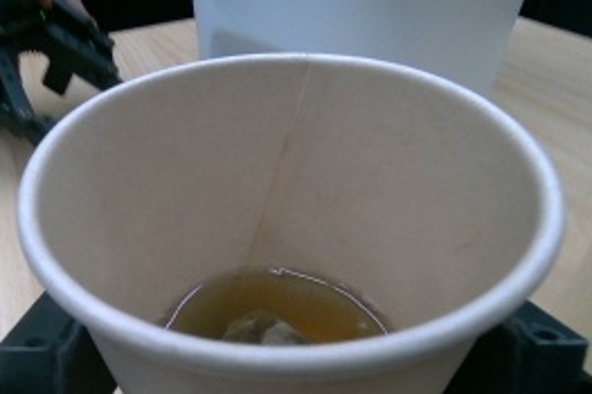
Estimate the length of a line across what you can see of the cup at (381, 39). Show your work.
Physical span ~ 18.0 cm
Edges: (199, 39), (507, 39)
Apparent span = 507 - 199 = 308 px
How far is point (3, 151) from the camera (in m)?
0.33
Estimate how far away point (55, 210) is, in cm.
7.2
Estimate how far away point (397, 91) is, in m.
0.09
